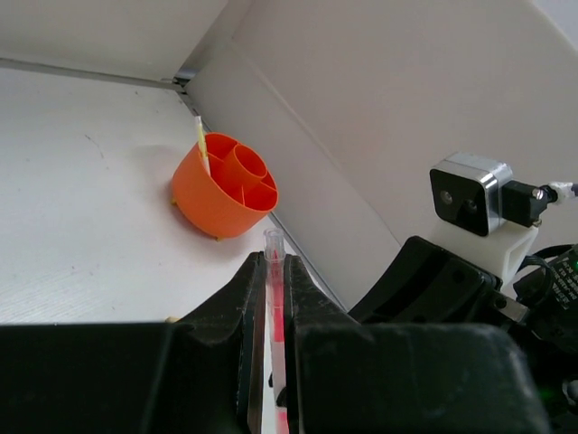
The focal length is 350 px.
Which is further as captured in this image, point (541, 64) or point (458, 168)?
point (541, 64)

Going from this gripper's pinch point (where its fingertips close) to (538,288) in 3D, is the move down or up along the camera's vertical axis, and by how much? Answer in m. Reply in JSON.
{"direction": "down", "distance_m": 0.024}

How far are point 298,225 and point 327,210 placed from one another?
0.073m

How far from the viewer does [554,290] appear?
0.672ft

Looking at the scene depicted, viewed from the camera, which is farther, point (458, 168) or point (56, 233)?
point (56, 233)

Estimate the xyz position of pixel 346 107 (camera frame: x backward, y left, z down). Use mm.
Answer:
(-674, -105, -219)

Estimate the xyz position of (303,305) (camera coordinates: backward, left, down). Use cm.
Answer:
(-8.9, -0.3, 2.1)

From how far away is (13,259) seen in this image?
1.080ft

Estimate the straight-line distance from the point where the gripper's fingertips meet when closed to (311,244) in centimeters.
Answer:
61.4

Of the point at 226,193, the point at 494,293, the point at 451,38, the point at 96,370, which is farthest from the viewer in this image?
the point at 451,38

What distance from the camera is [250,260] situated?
0.133m

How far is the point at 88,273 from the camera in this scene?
372 millimetres

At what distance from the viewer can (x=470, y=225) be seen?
0.690 ft

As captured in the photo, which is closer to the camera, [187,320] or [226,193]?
[187,320]

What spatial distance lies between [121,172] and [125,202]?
0.175 ft

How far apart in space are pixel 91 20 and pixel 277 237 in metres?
0.552

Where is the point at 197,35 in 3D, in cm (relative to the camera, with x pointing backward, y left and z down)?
(-67.7, 18.2, -35.9)

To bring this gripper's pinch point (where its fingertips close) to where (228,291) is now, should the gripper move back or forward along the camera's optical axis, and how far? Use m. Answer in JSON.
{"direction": "back", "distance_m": 0.049}

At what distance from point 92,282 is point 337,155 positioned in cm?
49.2

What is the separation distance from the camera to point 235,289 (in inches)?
3.97

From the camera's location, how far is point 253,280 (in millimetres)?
108

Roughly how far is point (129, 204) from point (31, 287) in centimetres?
16.6

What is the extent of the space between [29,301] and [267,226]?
0.410 meters

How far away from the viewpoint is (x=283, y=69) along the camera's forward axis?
715 mm

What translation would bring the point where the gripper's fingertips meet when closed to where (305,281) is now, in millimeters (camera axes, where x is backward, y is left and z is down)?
(42, -10, 2)

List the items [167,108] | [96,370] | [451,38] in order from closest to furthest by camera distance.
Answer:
[96,370] < [451,38] < [167,108]

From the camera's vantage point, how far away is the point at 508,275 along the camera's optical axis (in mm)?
200
